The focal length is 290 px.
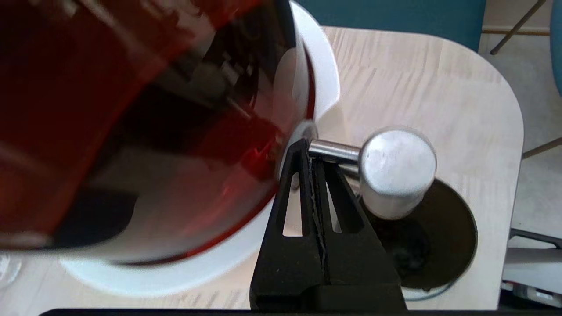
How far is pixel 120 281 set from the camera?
139 mm

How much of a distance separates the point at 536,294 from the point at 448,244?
0.751 meters

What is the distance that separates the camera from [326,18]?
88.8 cm

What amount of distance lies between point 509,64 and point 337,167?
1328 millimetres

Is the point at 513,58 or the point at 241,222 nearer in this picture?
the point at 241,222

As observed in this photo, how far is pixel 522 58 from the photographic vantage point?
106.4 cm

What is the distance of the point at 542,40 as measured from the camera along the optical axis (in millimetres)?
1063

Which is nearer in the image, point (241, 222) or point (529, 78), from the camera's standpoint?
point (241, 222)

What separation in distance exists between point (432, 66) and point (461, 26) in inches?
18.79

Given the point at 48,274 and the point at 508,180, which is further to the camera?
the point at 48,274

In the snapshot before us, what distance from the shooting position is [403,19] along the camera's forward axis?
0.799 m

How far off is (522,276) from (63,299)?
928 millimetres

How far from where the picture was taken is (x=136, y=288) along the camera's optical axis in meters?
0.135

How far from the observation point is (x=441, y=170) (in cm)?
34.9

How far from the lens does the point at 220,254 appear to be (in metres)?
0.130

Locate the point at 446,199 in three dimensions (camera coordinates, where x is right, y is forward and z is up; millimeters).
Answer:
(111, 190, -26)

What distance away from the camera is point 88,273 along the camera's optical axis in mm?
145

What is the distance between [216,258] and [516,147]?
36.9cm

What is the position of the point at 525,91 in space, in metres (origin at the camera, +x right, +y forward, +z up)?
(0.887, 1.024, 0.249)

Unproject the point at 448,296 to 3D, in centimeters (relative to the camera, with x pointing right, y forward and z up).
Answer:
(17.6, 29.7, -14.4)

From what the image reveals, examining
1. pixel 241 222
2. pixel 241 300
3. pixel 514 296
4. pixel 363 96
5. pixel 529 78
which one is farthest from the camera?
pixel 529 78

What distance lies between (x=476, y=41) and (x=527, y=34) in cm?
62.2

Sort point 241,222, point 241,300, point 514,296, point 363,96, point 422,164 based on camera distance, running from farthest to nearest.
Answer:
point 514,296, point 363,96, point 241,300, point 241,222, point 422,164
